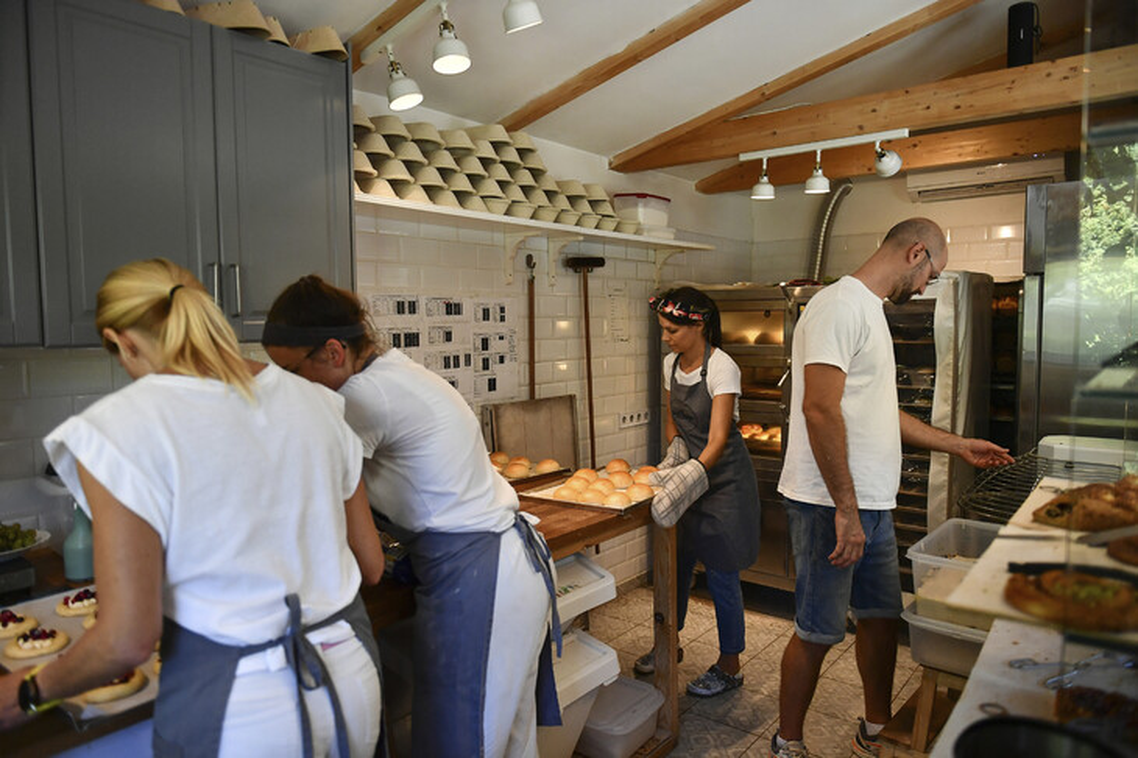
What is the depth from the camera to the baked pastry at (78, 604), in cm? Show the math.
Edges: (55, 608), (96, 598)
Real size parallel to the image plane ~ 10.4 cm
Size in pixels = sqrt((96 - 55)**2 + (608 - 598)**2) = 42 px
Focal length ~ 780 px
Depth = focal length * real size / size in pixels = 780 * 10.4 / 42 = 193.1 cm
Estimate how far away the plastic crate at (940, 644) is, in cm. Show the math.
Edges: (902, 614), (982, 646)
Real size parallel to the image plane ~ 24.0 cm
Size in pixels = sqrt((982 - 902)**2 + (646 - 614)**2) = 86 px
Depth = focal length * real size / size in pixels = 780 * 24.0 / 86 = 217.7 cm
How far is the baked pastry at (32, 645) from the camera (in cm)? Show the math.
Edges: (3, 651), (70, 637)
Real size parallel to the image plane ~ 15.1 cm
Size in pixels = sqrt((70 - 3)**2 + (651 - 637)**2) = 68 px
Depth = focal length * real size / size in pixels = 780 * 15.1 / 68 = 173.2 cm
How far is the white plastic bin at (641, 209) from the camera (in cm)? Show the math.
Edges: (613, 206), (670, 210)
Real size parallel to the image plane ~ 32.8 cm
Size in pixels = sqrt((670 - 613)**2 + (210 - 206)**2) = 57 px
Depth = focal length * real size / size in pixels = 780 * 32.8 / 57 = 448.8 cm
